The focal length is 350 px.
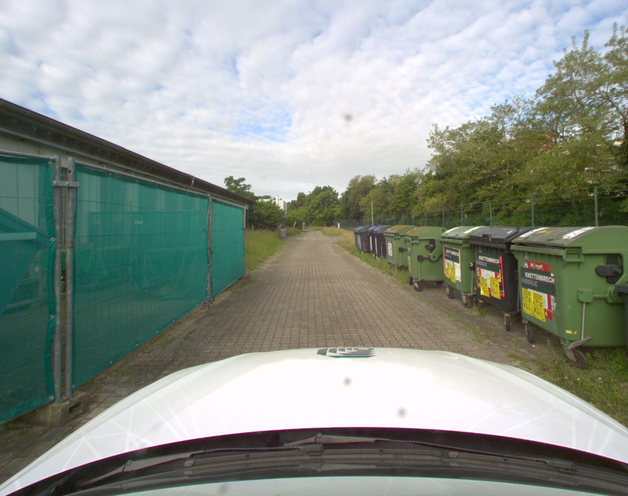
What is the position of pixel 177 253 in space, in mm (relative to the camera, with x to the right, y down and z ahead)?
(-1842, 55, 4958)

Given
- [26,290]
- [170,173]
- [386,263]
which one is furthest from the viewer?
[170,173]

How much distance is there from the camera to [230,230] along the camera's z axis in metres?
8.05

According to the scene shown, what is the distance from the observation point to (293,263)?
14158 millimetres

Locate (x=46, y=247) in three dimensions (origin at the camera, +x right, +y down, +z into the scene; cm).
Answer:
(-199, -2, 280)

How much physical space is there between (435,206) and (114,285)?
4825cm

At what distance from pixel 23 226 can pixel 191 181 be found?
17.6m

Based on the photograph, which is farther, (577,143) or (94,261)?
(577,143)

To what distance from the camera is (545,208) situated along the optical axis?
2984cm

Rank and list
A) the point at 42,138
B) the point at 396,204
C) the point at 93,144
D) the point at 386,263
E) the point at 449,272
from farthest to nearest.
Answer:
1. the point at 396,204
2. the point at 386,263
3. the point at 93,144
4. the point at 42,138
5. the point at 449,272

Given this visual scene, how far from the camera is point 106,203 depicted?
3388 mm

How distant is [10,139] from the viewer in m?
8.19

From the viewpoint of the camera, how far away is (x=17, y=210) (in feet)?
8.58

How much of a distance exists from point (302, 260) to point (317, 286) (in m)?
7.48

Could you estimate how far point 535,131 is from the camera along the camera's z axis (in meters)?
26.8

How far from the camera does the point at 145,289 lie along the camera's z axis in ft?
13.7

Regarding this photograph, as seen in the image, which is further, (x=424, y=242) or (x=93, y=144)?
(x=93, y=144)

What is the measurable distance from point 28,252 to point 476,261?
5557mm

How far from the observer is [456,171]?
4418 centimetres

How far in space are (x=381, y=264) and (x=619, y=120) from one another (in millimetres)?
22763

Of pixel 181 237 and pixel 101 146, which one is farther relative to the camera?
pixel 101 146

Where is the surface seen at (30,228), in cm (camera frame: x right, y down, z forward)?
(-205, -15, 272)

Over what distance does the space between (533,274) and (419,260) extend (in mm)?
3713
